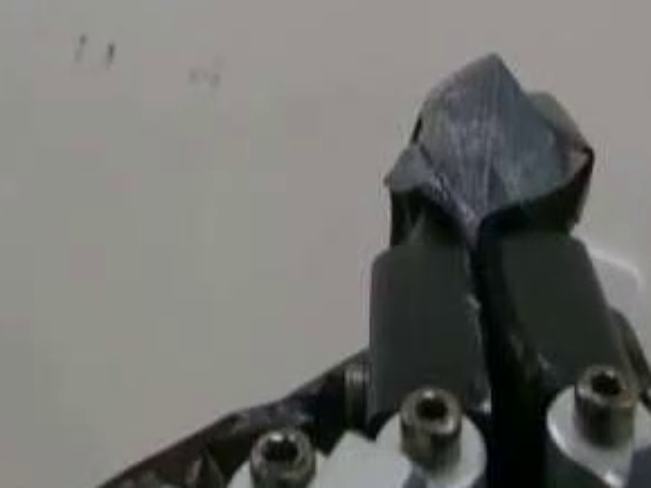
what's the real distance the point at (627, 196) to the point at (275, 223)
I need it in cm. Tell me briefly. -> Estimated: 26.2 cm.
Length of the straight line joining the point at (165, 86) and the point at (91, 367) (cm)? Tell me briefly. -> It's about 18.3 cm.
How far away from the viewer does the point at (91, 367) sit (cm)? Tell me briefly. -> Close to 61.5 cm.
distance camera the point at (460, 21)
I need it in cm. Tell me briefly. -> It's about 54.7 cm away.
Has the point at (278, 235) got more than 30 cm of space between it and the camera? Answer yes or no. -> yes
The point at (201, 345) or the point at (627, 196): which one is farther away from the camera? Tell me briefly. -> Looks like the point at (201, 345).
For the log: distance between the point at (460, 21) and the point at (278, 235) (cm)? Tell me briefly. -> Looks like 18.7 cm.
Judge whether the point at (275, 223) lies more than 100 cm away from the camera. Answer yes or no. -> no
